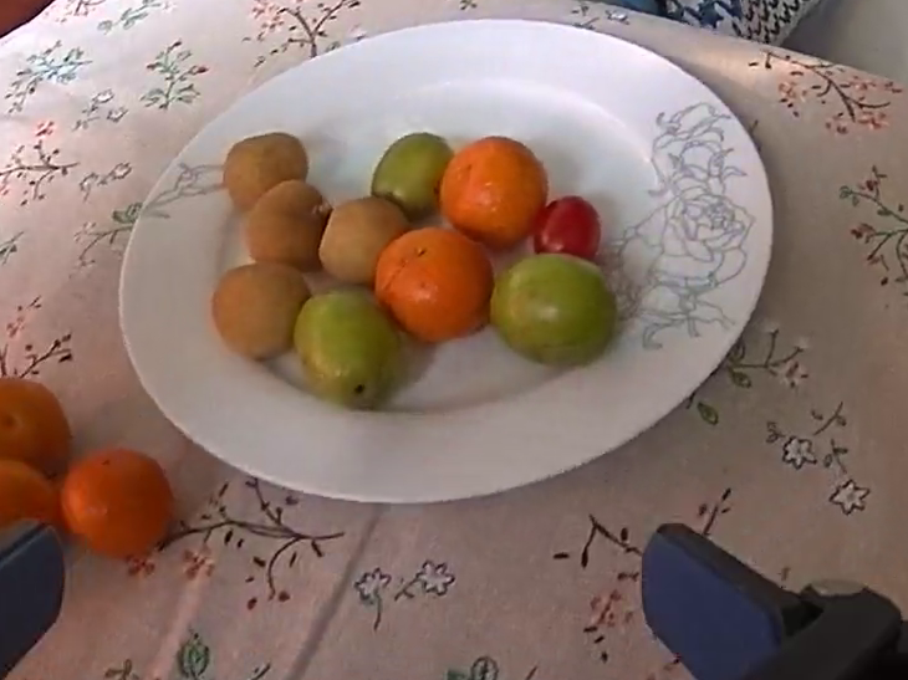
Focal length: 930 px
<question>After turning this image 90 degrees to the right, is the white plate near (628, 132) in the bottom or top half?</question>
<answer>bottom</answer>
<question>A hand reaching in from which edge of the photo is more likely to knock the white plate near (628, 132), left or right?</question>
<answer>right</answer>
